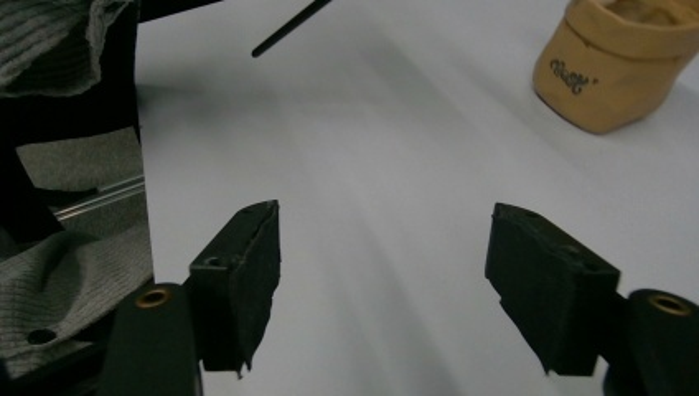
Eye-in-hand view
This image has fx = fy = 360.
How far off is the point at x=197, y=279 from whoever took this picture, in cm? around 6.9 cm
How far into the scene is the point at x=231, y=23, counting from the camera, in cm? around 41.1 cm
Please tell me the depth of the point at x=429, y=83 as seen from the camera. In cm, please. around 30.5 cm
i need the depth for the point at x=360, y=198
In cm, please. around 23.9 cm
Tell me the distance from the camera to the point at x=622, y=71. In cm, please. around 21.3 cm
Estimate depth: the point at x=353, y=212. In cm, please. around 23.3 cm
camera to the point at x=546, y=301 distance pls
In cm, please. around 7.7 cm
